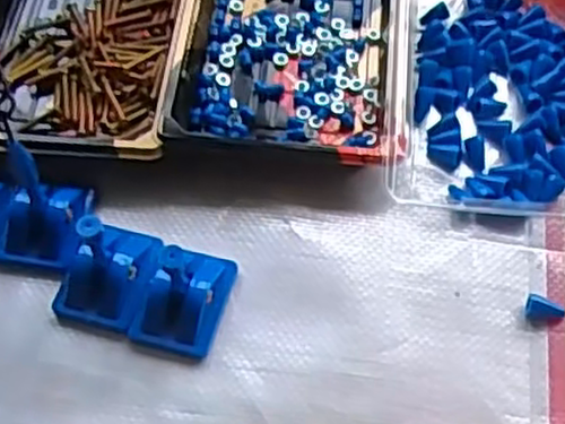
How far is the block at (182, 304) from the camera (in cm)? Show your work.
Opposite edges: (199, 252), (163, 352)
True span ≈ 4.4 cm
Apparent span = √((199 − 163)² + (352 − 252)²) = 106 px
Focal length ≈ 820 px
Distance from the camera = focal length × true span / apparent span = 820 × 4.4 / 106 = 34.0 cm
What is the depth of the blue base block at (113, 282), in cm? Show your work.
Opposite edges: (120, 228), (85, 327)
True span ≈ 4.4 cm
Apparent span = √((120 − 85)² + (327 − 228)²) = 105 px
Distance from the camera = focal length × true span / apparent span = 820 × 4.4 / 105 = 34.4 cm
